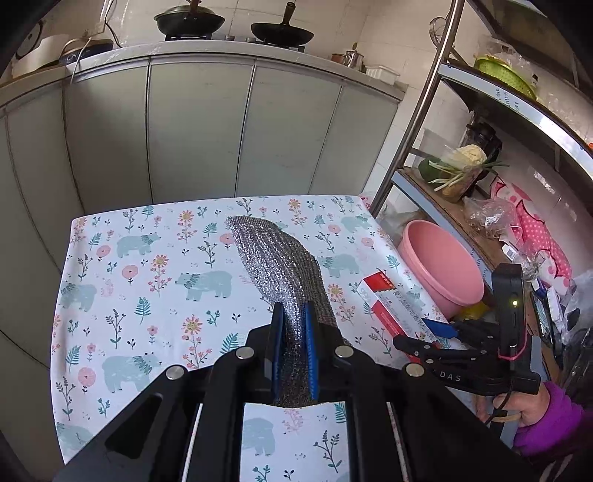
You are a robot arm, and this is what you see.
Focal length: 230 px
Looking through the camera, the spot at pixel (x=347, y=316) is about 26.0 cm away.
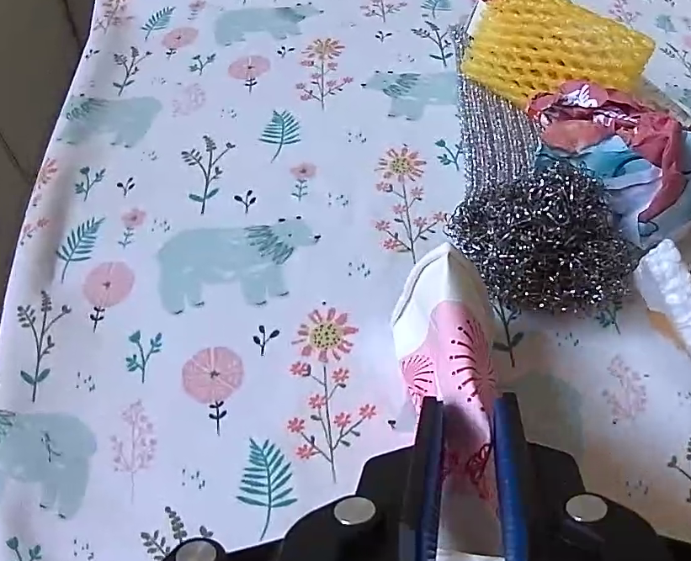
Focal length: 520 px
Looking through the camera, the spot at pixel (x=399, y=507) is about 8.3 cm away.
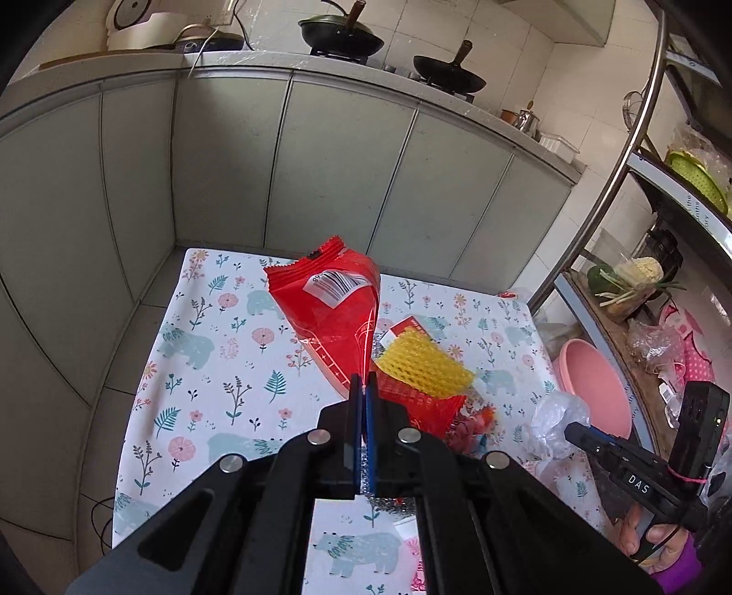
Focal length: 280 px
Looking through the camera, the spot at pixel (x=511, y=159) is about 82.5 cm away.
